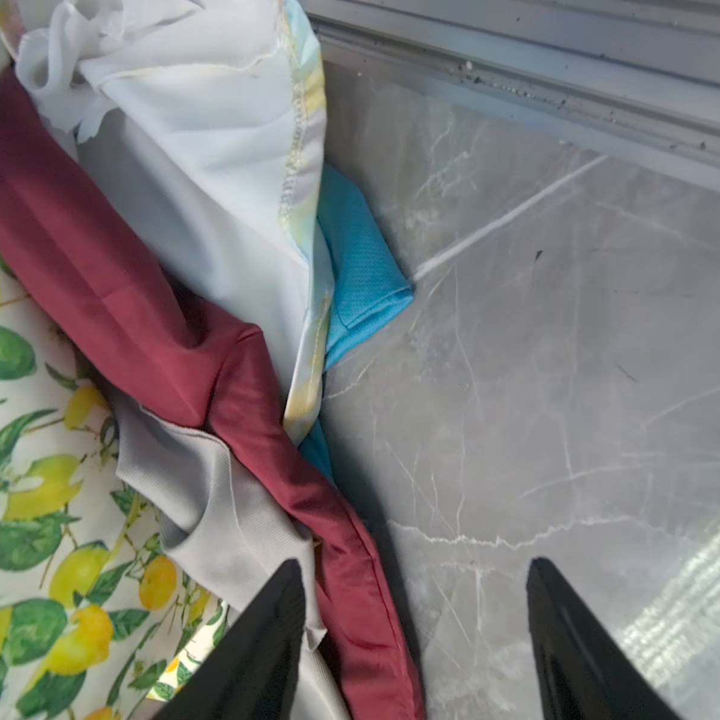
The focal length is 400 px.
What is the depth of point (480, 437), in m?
0.17
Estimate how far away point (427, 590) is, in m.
0.20
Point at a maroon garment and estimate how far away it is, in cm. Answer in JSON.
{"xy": [167, 346], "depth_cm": 16.6}
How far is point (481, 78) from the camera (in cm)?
16.8
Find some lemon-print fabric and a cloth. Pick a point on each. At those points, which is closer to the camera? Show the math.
Lemon-print fabric: at (27, 608), depth ≈ 14.8 cm
Cloth: at (231, 533), depth ≈ 18.7 cm
Depths: 14.8 < 18.7
Closer: lemon-print fabric
